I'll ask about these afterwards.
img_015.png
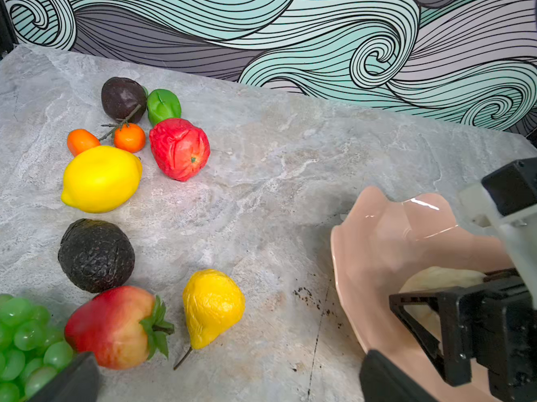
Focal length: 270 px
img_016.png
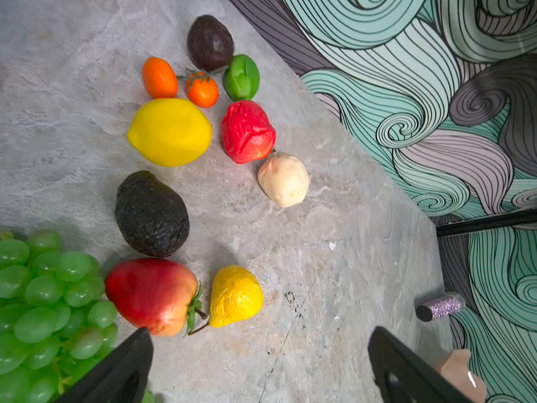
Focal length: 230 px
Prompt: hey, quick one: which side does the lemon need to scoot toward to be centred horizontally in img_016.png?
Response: right

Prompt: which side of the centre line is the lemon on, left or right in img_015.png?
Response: left

